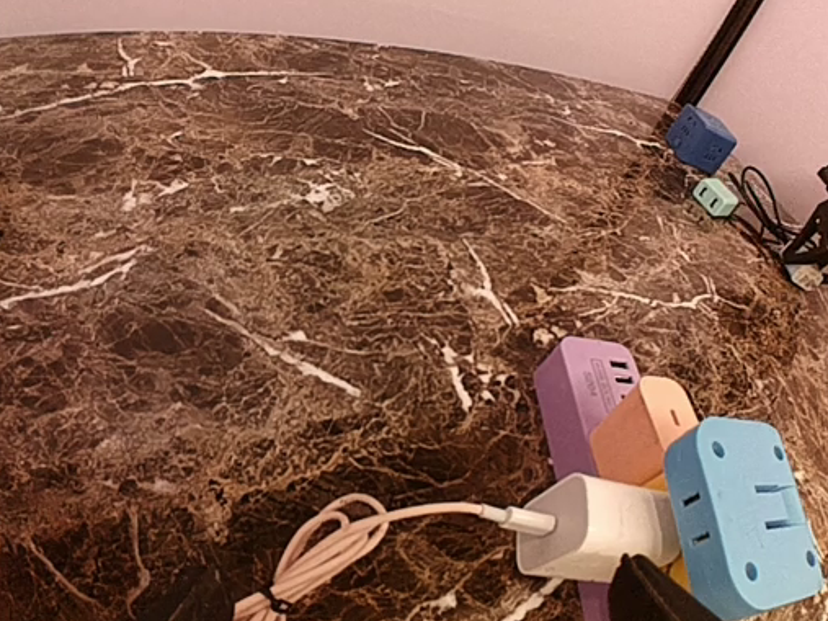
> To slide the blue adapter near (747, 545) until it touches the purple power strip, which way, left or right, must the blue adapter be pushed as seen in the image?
left
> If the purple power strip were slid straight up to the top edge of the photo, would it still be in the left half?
no
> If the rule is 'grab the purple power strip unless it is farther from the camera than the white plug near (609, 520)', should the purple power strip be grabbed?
no
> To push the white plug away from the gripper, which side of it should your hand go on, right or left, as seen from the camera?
left
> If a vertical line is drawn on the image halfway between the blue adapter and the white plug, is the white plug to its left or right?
left
